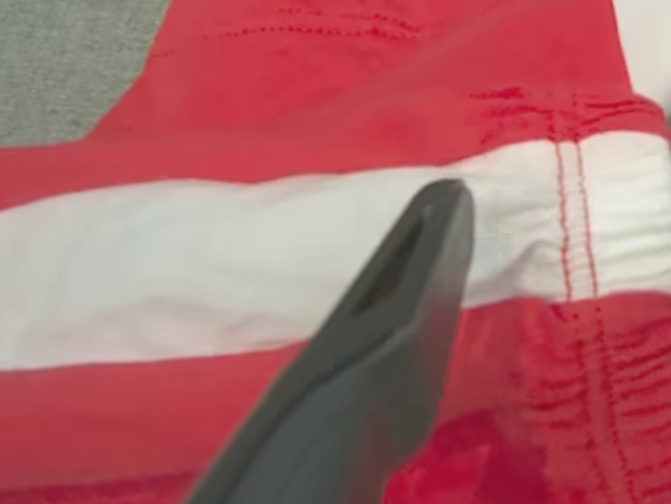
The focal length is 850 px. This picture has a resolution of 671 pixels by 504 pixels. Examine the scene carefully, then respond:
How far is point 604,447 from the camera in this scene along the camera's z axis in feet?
0.391

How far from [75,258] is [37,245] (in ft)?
0.041

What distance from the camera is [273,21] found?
212 millimetres

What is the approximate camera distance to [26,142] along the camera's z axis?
251mm

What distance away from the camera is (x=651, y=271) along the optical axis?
111 millimetres

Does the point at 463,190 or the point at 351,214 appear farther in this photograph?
the point at 351,214

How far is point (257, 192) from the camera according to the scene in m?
0.142

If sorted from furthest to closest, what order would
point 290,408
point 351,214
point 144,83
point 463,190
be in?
point 144,83
point 351,214
point 463,190
point 290,408

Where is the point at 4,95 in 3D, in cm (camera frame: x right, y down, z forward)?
(-8.6, -4.3, 25.9)

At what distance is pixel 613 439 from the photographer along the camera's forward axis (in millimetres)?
118

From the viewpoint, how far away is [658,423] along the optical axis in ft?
0.385

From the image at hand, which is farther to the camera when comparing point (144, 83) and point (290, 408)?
point (144, 83)

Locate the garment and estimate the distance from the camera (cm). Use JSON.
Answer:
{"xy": [280, 69], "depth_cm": 20.7}

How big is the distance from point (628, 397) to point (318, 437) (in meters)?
0.056

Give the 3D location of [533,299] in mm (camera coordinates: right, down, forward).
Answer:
(26, 7, 116)

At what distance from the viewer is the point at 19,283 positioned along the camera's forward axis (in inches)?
6.80

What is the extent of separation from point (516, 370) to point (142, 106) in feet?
0.449

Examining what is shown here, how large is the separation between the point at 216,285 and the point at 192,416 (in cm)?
2.0
